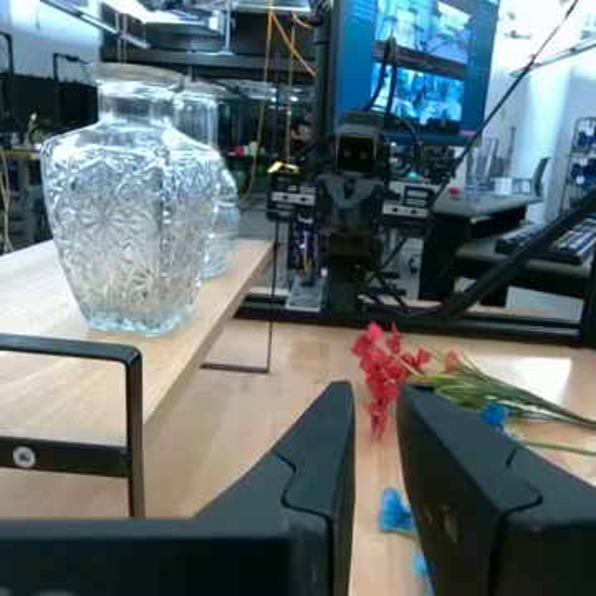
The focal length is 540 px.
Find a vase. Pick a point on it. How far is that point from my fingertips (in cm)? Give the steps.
Where the fingertips would meet: pixel (372, 397), depth ≈ 11.0 cm
Vase: pixel (131, 176), depth ≈ 24.9 cm
Forward = object depth - fingertip depth = 24.9 - 11.0 = 13.9 cm
Right of the fingertips ≈ -9.9 cm
Down from the fingertips ≈ -7.8 cm
Straight-line distance = √(forward² + right² + down²) = √(13.9² + (-9.9)² + (-7.8)²) = 18.8 cm
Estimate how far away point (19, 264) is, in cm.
38.0
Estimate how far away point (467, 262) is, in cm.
111.4
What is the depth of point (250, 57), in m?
4.163
